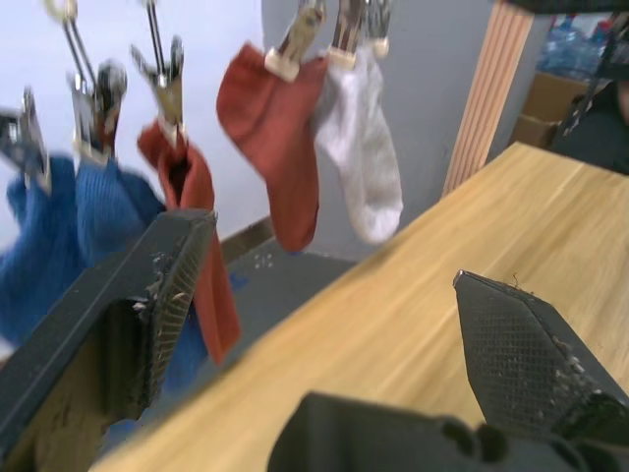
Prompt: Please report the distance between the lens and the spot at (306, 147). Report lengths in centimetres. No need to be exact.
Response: 27

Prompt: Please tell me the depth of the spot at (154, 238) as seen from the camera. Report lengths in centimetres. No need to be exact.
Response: 8

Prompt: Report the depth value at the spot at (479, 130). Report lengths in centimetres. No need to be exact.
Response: 52

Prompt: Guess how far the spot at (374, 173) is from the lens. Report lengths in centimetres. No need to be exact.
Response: 31

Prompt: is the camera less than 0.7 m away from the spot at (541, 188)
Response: Yes.

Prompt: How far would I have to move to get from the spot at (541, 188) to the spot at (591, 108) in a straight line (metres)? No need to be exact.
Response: 0.61

